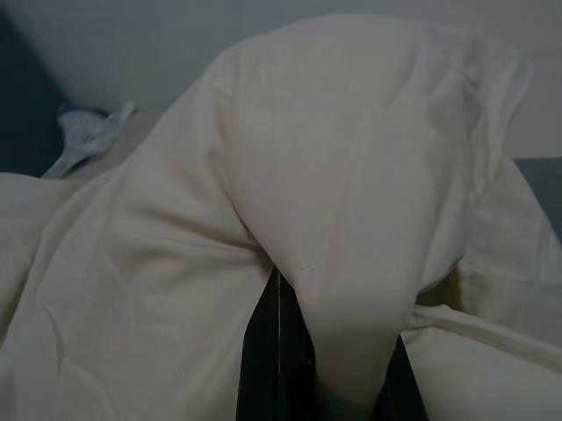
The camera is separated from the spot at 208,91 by 132 mm.
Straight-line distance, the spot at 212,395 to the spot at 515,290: 106 mm.
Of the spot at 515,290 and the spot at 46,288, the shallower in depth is the spot at 515,290.
